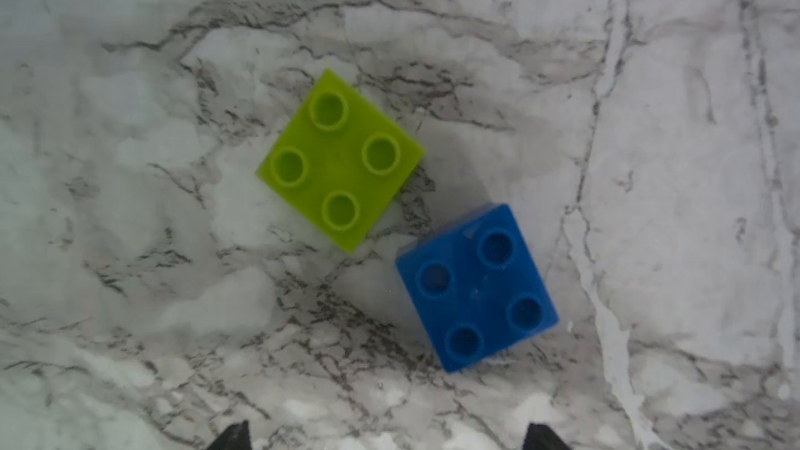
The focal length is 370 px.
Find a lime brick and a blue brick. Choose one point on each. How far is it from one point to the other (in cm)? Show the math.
Lime brick: at (341, 159), depth ≈ 9.3 cm
Blue brick: at (476, 287), depth ≈ 9.3 cm
Gap across the image ≈ 4.5 cm
Depth gap = 9.3 - 9.3 = 0.0 cm
Straight-line distance = √(gap across the image² + depth gap²) = √(4.5² + 0.0²) = 4.5 cm
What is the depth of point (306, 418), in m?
0.117
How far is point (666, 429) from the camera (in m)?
0.110
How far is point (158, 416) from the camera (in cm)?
12.1
